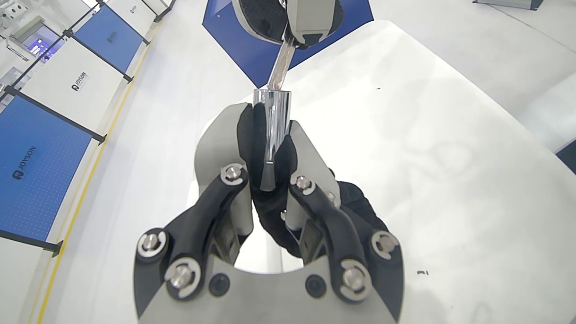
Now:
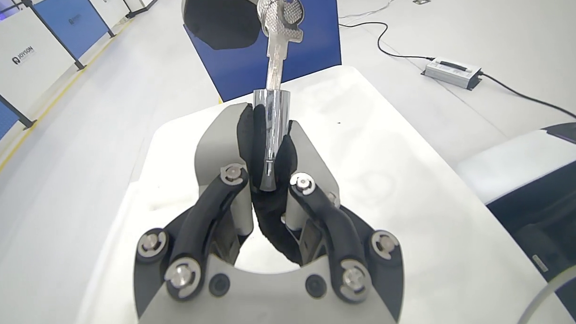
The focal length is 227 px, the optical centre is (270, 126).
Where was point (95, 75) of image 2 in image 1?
[143, 83]
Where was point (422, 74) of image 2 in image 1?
[474, 2]
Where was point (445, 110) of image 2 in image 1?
[508, 40]
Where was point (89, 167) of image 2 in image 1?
[158, 166]
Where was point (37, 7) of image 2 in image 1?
[78, 34]
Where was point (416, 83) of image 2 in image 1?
[467, 14]
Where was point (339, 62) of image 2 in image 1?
[370, 18]
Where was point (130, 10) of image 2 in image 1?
[156, 14]
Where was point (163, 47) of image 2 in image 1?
[193, 42]
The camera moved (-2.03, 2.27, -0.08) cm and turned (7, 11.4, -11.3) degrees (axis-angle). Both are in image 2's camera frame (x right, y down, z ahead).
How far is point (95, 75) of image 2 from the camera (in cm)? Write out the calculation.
Same point in image 1: (143, 83)
Lens distortion: too large to triangulate
Depth ≈ 314.2 cm
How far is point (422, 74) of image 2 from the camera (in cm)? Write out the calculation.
Same point in image 1: (474, 2)
Lens distortion: too large to triangulate
Depth ≈ 142.9 cm
